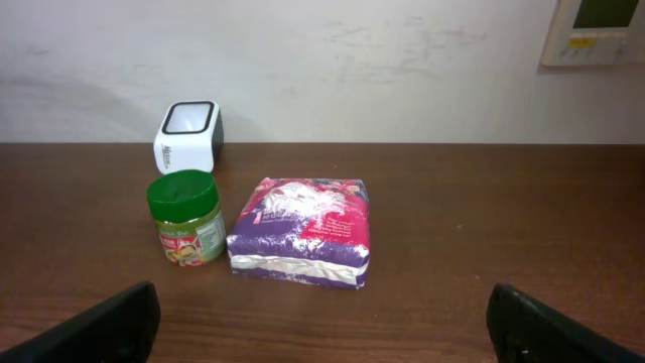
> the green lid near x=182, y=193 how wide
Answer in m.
0.062
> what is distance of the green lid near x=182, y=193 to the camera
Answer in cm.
31.3
